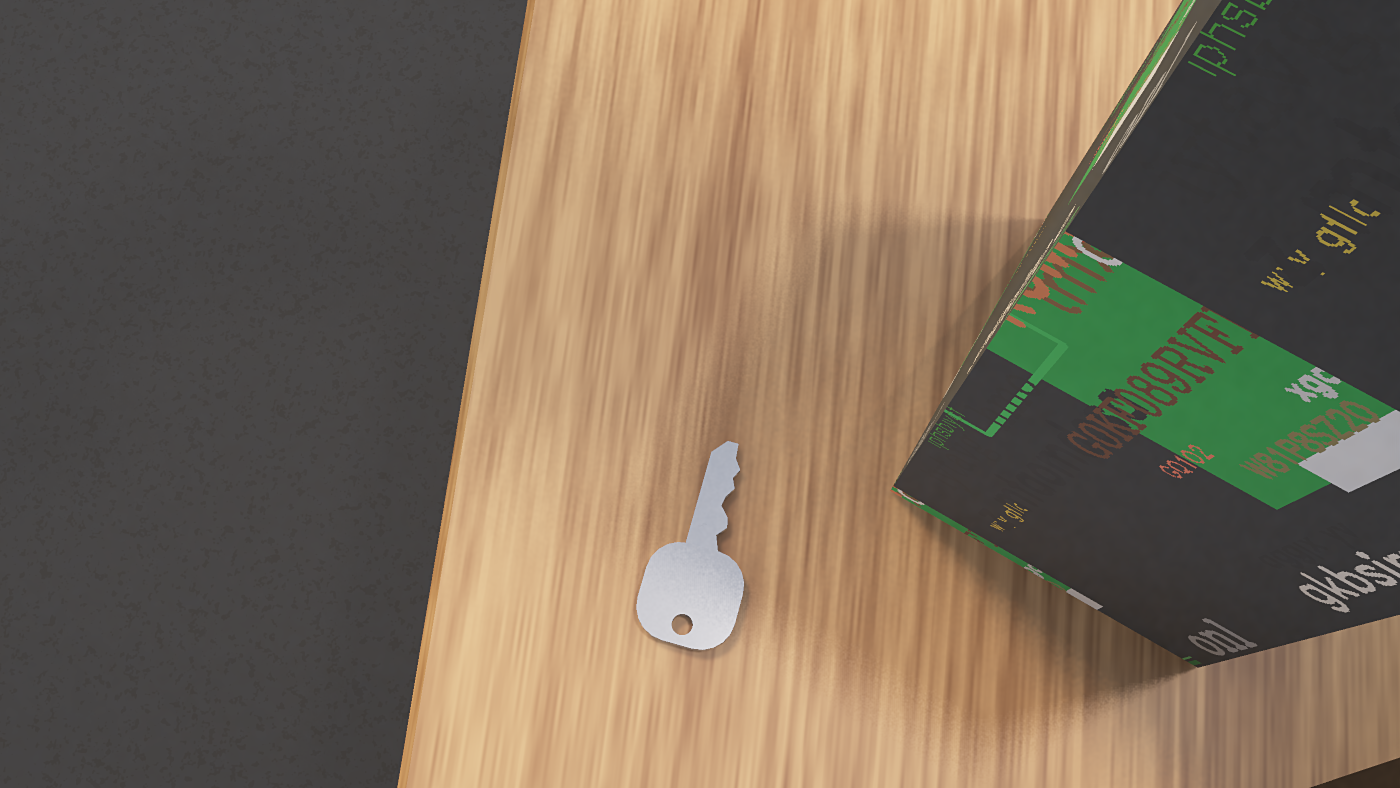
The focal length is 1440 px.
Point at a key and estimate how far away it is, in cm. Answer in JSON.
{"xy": [696, 569], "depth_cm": 27.4}
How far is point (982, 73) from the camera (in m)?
0.307
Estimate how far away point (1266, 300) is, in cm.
14.4
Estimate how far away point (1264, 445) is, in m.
0.173
